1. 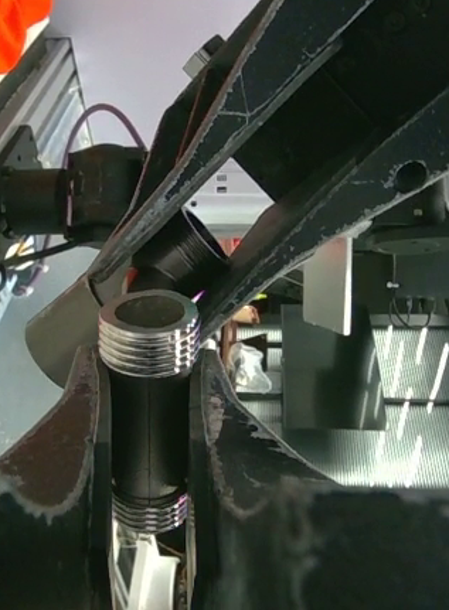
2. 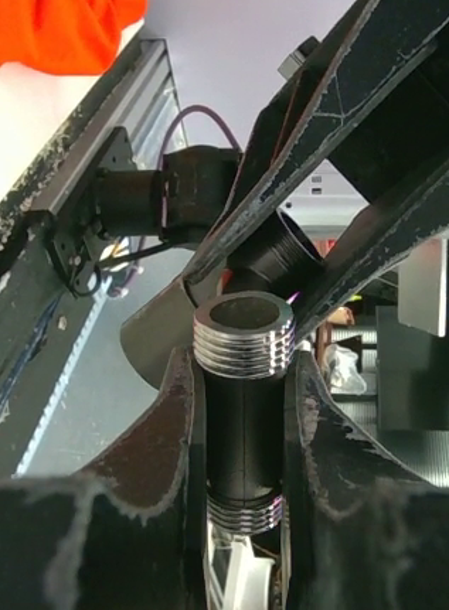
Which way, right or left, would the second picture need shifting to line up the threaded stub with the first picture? Left.
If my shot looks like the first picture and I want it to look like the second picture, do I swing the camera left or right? Left.
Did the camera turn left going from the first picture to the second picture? Yes.
